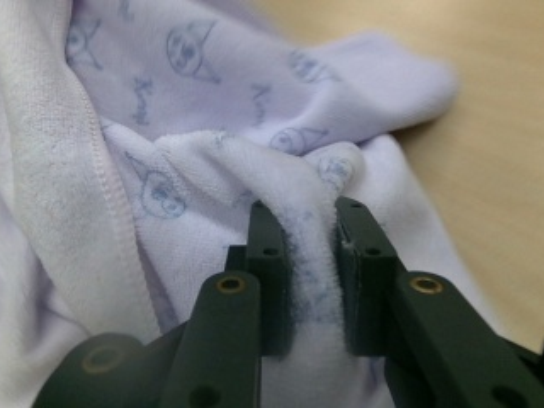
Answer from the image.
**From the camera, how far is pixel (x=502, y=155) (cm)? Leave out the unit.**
19.4

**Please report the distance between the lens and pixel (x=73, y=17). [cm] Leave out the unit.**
17.1

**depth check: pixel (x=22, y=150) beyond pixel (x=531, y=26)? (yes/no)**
No

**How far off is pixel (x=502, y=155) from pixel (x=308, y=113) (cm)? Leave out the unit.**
10.8

